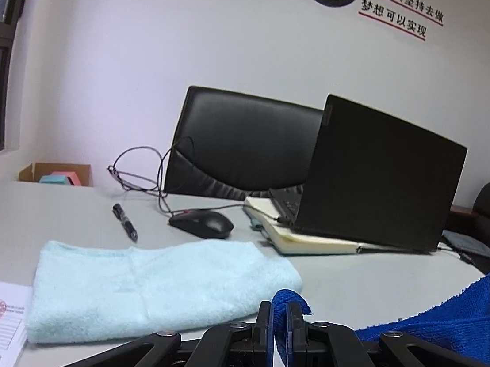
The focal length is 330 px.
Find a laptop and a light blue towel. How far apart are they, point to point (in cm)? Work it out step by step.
Laptop: at (384, 177), depth ≈ 53.9 cm
Light blue towel: at (89, 293), depth ≈ 28.0 cm
Offset across the image ≈ 38.9 cm
Depth offset = 53.9 - 28.0 = 25.9 cm
Straight-line distance = sqrt(offset across the image^2 + depth offset^2) = sqrt(38.9^2 + 25.9^2) = 46.7 cm
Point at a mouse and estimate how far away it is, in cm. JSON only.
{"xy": [204, 223], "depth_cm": 51.7}
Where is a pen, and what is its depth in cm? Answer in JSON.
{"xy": [118, 211], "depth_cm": 52.3}
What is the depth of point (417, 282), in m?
0.505
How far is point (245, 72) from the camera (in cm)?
162.7
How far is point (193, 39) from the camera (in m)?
1.486
